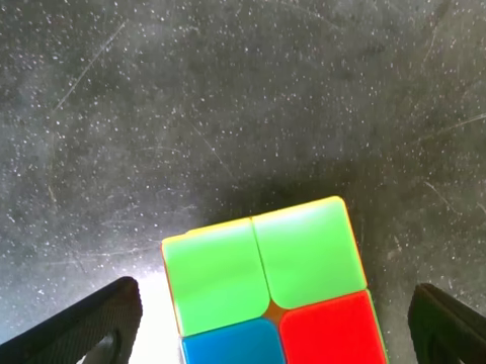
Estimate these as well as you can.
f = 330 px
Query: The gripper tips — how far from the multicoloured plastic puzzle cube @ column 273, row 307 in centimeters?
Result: 1.6 cm
